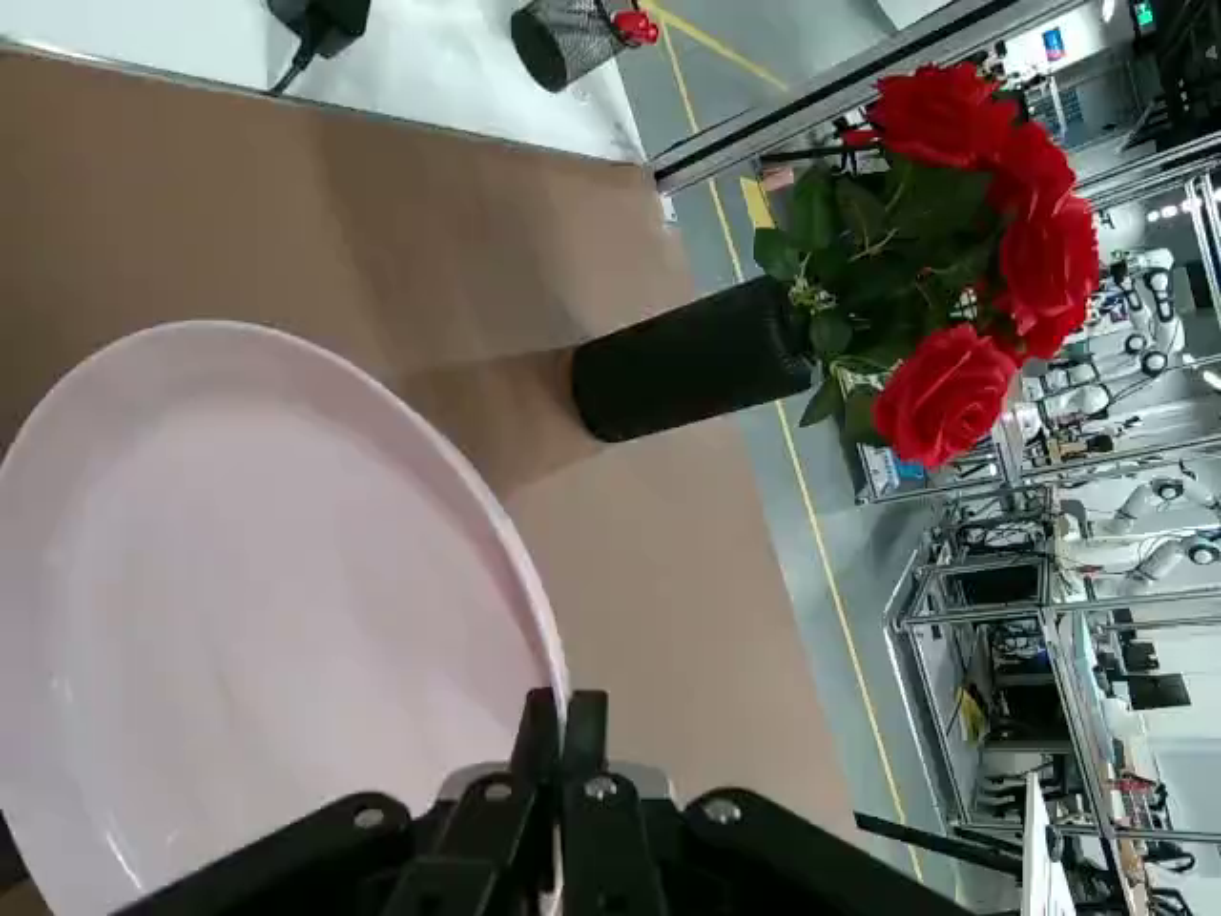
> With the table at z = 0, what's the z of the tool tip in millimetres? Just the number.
262
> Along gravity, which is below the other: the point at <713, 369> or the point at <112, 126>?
point at <112, 126>
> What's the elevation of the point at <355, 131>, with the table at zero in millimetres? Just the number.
0
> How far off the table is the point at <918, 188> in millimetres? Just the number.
303
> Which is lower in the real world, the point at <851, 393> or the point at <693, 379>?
point at <693, 379>
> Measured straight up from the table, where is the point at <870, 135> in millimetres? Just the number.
284
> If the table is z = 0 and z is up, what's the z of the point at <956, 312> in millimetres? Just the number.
301
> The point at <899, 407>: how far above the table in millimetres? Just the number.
263
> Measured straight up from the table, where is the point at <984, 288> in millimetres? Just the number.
323
